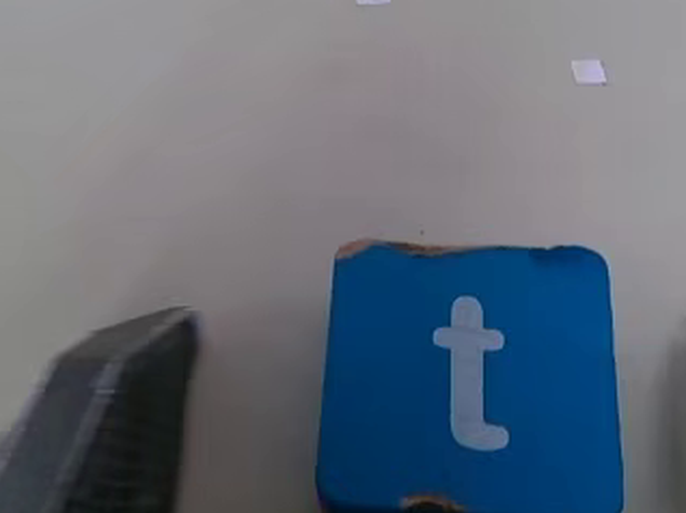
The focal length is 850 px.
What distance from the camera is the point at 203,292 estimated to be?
0.356 feet

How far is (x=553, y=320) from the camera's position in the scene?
9.5cm

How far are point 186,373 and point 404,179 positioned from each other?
0.041 meters

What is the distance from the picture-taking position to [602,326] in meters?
0.094

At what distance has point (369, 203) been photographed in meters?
0.116

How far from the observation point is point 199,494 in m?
0.093

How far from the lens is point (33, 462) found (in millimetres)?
65

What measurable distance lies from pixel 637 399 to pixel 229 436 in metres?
0.048

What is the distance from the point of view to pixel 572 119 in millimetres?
123

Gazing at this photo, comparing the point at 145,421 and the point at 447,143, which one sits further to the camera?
the point at 447,143

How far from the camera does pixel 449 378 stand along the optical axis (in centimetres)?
9.0

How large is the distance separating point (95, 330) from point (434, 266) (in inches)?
1.67

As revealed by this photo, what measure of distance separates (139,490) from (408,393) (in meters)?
0.029

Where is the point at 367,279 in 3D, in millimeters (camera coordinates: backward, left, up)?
(-97, -3, -3)

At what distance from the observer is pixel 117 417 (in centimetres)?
7.6

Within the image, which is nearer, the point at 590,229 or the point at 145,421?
the point at 145,421

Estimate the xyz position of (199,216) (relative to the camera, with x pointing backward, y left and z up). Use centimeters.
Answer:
(-11.5, 1.9, 0.5)

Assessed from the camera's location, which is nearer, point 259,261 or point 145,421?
point 145,421

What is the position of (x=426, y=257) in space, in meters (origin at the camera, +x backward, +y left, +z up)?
(-0.098, -0.009, 0.000)
